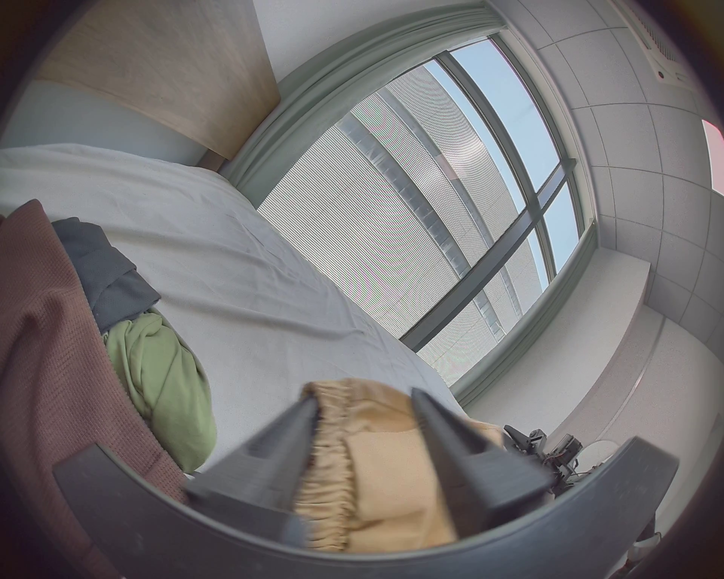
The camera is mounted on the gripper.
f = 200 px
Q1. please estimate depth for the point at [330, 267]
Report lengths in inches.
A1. 44 in

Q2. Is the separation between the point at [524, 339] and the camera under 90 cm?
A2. no

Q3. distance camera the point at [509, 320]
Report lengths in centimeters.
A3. 159 cm

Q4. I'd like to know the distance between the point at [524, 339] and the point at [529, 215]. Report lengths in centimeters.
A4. 117 cm

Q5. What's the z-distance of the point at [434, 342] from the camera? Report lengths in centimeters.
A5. 144 cm

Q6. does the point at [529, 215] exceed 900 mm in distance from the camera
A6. yes

